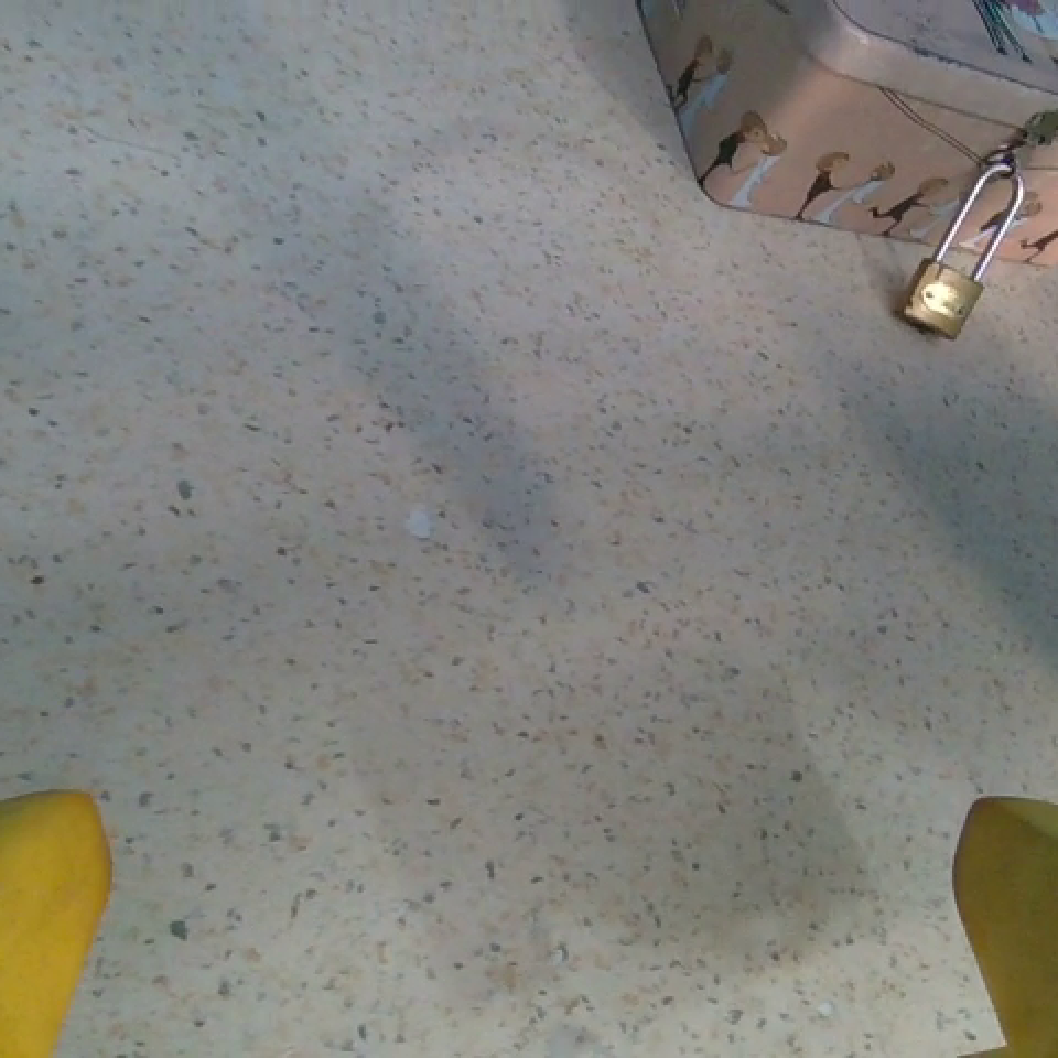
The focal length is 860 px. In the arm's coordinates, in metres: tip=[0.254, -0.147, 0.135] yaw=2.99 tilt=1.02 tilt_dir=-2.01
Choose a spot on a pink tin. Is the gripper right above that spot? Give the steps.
Pink tin: pixel (847, 133)
Where the gripper would land: (304, 910)
Offset right in the image ≈ 0.166 m
Offset up in the image ≈ 0.281 m
Image right, in the arm's axes = (cos(yaw), sin(yaw)) = (cos(2.99), sin(2.99)) = (-0.989, 0.151)
Image up, in the arm's axes = (-sin(yaw), cos(yaw)) = (-0.151, -0.989)
Move = offset right · image right + offset up · image up = 0.166 · (-0.989, 0.151) + 0.281 · (-0.151, -0.989) = (-0.207, -0.253) m
Goal = tip + move = (0.254, -0.147) + (-0.207, -0.253) = (0.047, -0.400) m
Length of the move = √((-0.207)² + (-0.253)²) = 0.327 m
Lined up (within 0.02 m)? 0.327 ≥ 0.02, so no
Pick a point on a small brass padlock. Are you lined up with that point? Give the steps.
Small brass padlock: pixel (944, 294)
Where the gripper would land: (304, 910)
Offset right in the image ≈ 0.240 m
Offset up in the image ≈ 0.251 m
Image right, in the arm's axes = (cos(yaw), sin(yaw)) = (cos(2.99), sin(2.99)) = (-0.989, 0.151)
Image up, in the arm's axes = (-sin(yaw), cos(yaw)) = (-0.151, -0.989)
Move = offset right · image right + offset up · image up = 0.240 · (-0.989, 0.151) + 0.251 · (-0.151, -0.989) = (-0.275, -0.212) m
Goal = tip + move = (0.254, -0.147) + (-0.275, -0.212) = (-0.021, -0.359) m
Length of the move = √((-0.275)² + (-0.212)²) = 0.347 m
Lined up (within 0.02 m)? 0.347 ≥ 0.02, so no
